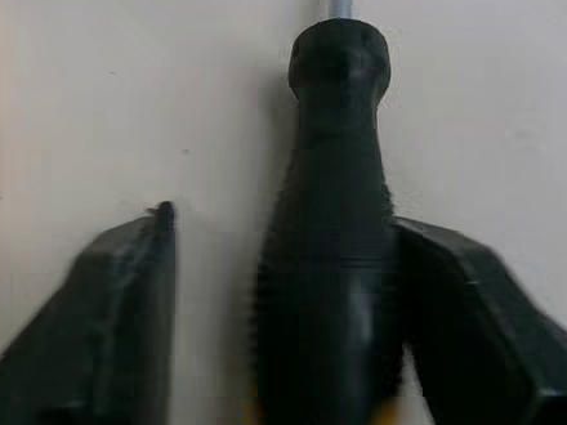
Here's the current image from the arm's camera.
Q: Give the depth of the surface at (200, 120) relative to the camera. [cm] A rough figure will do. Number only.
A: 11
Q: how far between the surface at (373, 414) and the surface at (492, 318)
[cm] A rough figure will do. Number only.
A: 2
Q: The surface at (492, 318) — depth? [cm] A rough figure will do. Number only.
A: 7
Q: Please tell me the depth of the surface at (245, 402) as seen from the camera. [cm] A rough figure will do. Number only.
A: 9
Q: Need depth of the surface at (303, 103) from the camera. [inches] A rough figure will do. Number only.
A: 4
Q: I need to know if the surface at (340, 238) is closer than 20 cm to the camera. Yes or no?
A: Yes
